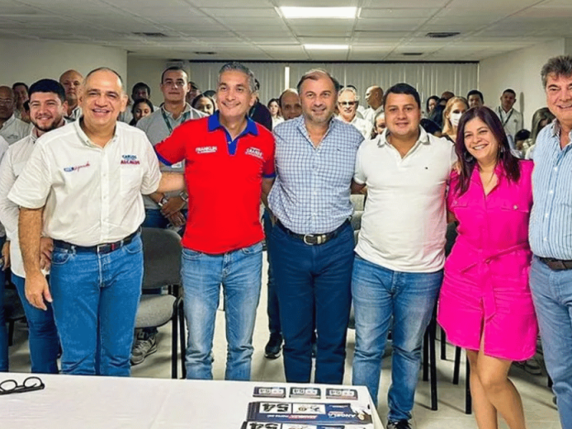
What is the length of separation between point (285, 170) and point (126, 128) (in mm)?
698

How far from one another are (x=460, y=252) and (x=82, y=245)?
1.52m

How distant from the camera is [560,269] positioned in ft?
8.26

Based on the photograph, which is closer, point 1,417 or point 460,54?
point 1,417

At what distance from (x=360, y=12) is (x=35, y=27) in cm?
477

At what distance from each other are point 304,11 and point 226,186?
5.38 meters

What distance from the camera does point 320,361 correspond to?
126 inches

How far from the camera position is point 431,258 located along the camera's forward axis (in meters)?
2.92

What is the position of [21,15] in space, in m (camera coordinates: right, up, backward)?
(-3.15, 2.38, -8.35)

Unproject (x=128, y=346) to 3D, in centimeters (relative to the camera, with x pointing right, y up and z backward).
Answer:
(-68, -56, -299)

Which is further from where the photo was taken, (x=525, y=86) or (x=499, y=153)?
(x=525, y=86)

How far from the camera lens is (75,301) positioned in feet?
9.19

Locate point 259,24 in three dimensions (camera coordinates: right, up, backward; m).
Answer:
(-0.34, 2.46, -8.98)

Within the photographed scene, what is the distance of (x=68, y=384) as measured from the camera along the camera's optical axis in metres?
2.13

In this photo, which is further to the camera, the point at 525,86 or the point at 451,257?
the point at 525,86

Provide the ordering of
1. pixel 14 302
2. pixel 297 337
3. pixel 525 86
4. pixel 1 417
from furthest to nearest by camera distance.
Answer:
pixel 525 86 > pixel 14 302 > pixel 297 337 > pixel 1 417

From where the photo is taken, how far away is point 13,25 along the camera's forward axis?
9571mm

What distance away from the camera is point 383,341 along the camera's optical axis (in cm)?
308

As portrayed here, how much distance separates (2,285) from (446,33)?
796 cm

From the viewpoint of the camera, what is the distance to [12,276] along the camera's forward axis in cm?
340

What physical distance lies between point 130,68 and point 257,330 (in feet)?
40.7

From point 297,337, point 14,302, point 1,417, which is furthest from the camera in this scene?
point 14,302

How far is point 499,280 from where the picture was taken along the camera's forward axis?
8.81 ft
